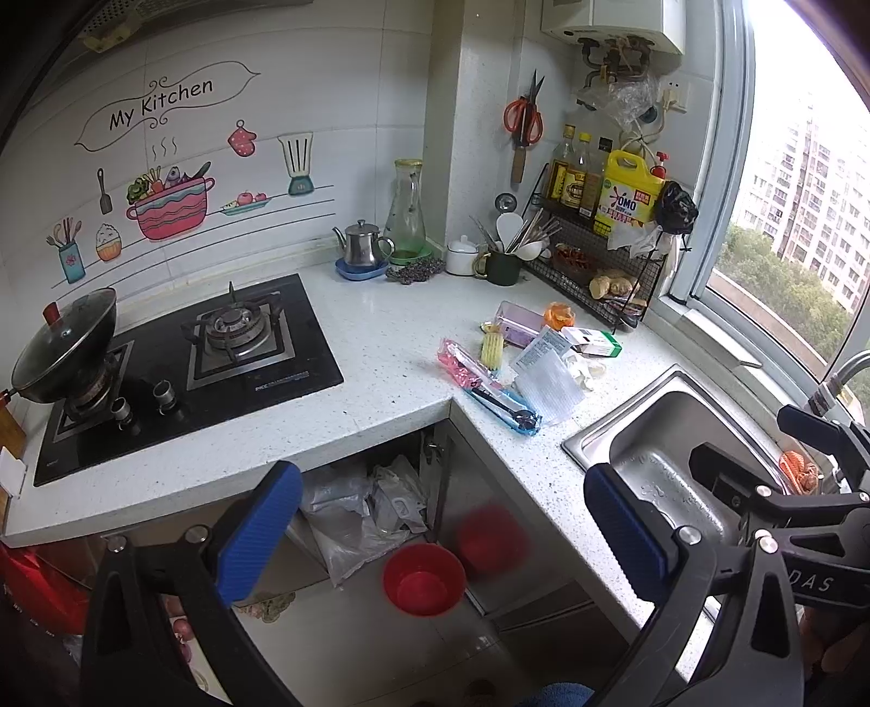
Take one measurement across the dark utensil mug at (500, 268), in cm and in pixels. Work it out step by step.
Physical size ≈ 11.1 cm
Opposite edges: (473, 264), (519, 272)
Apparent size = √((519 − 473)² + (272 − 264)²) = 47 px
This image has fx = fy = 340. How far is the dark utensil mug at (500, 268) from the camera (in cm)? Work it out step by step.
Distance = focal length × physical size / apparent size = 340 × 11.1 / 47 = 80.3 cm
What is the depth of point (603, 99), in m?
0.479
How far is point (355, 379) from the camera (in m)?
0.507
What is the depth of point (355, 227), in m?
0.722
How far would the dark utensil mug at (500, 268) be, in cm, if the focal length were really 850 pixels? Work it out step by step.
Distance = focal length × physical size / apparent size = 850 × 11.1 / 47 = 200.7 cm
